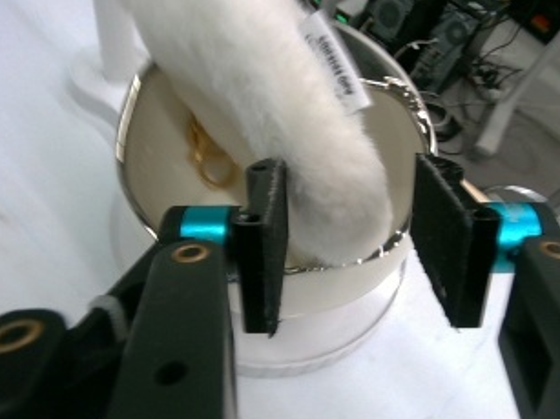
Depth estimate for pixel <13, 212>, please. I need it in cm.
21.4

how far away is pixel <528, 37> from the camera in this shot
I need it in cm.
211.3

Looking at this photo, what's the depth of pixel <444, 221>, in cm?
8.6

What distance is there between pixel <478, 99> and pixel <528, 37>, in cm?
92.2

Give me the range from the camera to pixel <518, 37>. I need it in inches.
82.0

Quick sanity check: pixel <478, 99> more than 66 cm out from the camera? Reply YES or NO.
YES

